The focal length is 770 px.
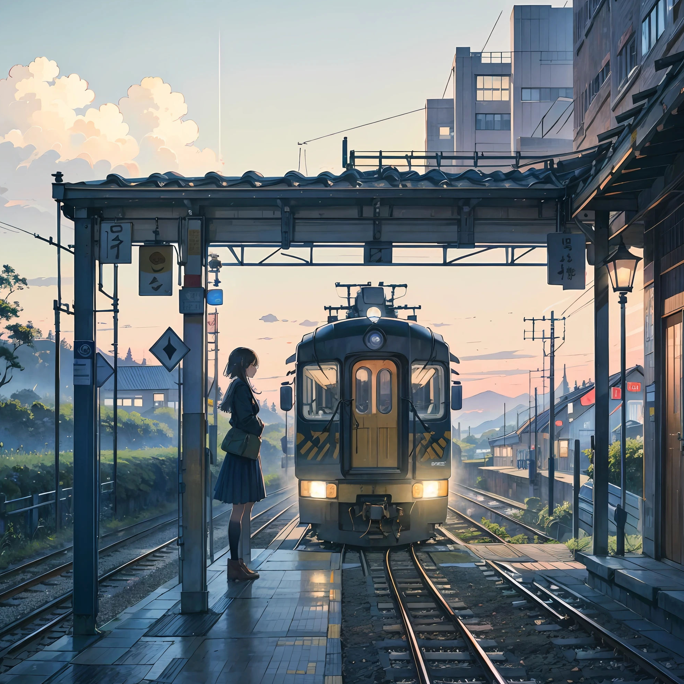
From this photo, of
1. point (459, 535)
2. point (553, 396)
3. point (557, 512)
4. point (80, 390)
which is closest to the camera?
point (80, 390)

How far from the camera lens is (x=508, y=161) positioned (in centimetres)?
4779

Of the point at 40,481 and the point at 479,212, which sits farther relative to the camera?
the point at 40,481

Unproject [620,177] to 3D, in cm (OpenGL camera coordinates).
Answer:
(273, 162, -752)

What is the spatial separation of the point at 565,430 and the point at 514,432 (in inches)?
651

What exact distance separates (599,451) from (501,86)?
52724mm

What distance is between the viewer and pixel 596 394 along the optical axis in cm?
891

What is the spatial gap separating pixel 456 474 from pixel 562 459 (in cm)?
2736

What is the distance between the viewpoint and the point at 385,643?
6574mm

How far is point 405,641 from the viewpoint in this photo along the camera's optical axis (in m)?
6.64

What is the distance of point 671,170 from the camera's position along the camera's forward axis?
731 centimetres

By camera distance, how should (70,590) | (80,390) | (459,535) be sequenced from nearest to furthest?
(80,390) → (70,590) → (459,535)

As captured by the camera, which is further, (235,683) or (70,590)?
(70,590)

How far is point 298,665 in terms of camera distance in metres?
5.65

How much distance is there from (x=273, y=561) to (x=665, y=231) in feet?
21.7

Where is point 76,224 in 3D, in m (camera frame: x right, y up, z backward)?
(-2.66, 1.18, -7.68)

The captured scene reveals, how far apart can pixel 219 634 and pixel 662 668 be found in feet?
11.7

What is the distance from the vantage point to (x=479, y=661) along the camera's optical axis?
603 cm

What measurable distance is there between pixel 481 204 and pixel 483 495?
3558 centimetres

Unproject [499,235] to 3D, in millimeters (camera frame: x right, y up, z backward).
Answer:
(1785, 1204, -8648)

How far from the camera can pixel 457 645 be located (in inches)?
258

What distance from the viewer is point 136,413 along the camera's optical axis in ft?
155

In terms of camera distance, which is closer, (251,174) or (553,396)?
(251,174)
